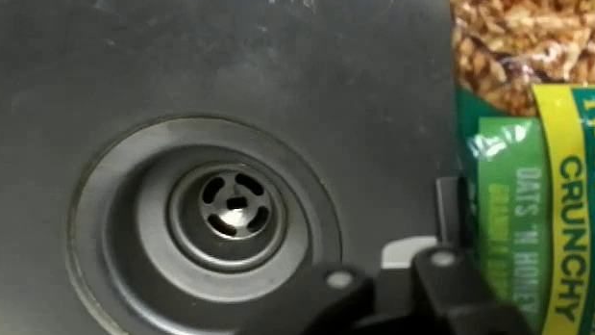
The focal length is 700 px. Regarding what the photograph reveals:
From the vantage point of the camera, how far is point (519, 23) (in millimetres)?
135

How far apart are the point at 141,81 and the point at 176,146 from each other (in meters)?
0.031

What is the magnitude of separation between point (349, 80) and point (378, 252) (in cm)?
7.5

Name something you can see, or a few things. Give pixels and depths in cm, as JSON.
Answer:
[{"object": "green packet", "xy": [548, 29], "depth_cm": 13.4}, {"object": "round drain", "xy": [235, 212], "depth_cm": 36.0}]

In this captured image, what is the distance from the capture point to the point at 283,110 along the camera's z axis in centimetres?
28.4

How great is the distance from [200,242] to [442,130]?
14.1cm

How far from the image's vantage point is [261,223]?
0.356 m

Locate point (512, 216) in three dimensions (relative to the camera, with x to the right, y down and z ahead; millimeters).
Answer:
(44, 10, 140)

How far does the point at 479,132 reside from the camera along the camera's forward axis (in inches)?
5.52

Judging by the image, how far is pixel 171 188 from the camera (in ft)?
1.118

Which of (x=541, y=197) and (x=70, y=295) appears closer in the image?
(x=541, y=197)

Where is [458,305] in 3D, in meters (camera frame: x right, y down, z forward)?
(0.025, 0.021, 0.106)

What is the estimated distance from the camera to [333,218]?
298mm

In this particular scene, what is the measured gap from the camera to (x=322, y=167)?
0.952 ft

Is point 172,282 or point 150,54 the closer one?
point 150,54

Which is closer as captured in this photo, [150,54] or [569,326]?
[569,326]

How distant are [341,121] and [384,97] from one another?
2.0 centimetres

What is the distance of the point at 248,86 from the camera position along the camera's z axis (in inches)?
11.14
